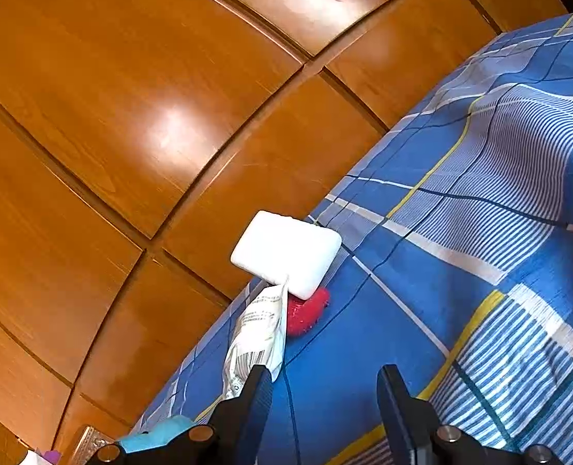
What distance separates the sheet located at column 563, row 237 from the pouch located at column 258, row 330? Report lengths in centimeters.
18.5 cm
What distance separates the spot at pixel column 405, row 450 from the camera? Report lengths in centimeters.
6.3 cm
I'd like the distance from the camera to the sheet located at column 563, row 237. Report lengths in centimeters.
9.5 cm
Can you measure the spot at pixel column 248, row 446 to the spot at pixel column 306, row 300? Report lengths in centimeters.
16.4 cm
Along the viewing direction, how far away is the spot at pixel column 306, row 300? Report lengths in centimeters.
23.7 cm
